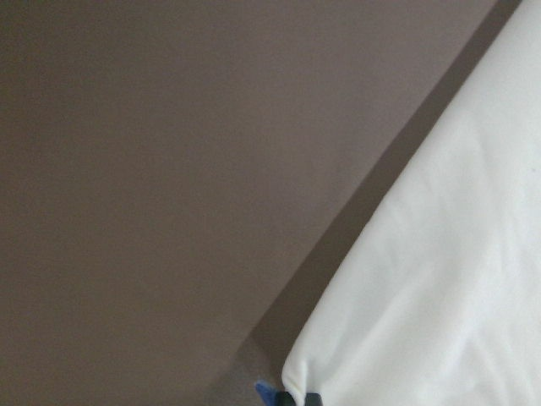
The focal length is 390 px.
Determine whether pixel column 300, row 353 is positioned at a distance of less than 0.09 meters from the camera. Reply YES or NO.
NO.
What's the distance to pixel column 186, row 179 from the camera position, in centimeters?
16.8 centimeters.
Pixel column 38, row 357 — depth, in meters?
0.161 meters.
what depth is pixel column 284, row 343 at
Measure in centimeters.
17.4 centimeters.
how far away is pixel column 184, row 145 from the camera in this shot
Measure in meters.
0.168 meters.
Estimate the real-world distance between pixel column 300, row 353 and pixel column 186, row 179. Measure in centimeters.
8.7 centimeters.
